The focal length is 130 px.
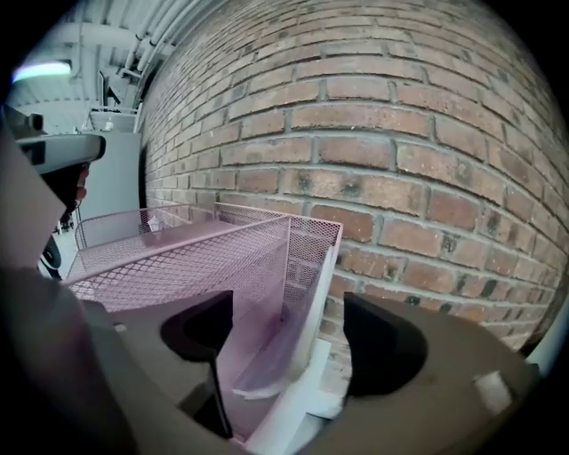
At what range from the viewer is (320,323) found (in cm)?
26.5

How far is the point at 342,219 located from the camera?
0.677 feet

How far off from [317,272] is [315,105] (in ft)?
1.00

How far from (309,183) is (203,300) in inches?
8.45

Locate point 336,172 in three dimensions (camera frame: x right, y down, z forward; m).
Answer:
(0.083, -0.086, 0.195)

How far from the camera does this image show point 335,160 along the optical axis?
0.628ft

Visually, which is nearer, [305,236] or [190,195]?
[305,236]

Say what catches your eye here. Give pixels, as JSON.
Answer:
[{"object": "notebook", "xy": [266, 364]}]

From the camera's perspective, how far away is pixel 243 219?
0.31 m

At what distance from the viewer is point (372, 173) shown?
0.561ft

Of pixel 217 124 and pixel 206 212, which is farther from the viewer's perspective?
pixel 206 212

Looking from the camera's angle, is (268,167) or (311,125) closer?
(311,125)

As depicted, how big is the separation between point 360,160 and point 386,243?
13.5 cm

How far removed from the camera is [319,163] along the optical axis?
204mm

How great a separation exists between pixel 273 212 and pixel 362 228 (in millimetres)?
163

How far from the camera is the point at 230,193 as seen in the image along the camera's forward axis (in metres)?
0.31

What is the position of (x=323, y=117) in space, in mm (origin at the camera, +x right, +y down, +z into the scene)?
(65, -183, 182)

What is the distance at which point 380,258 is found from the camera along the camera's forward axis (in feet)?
0.62
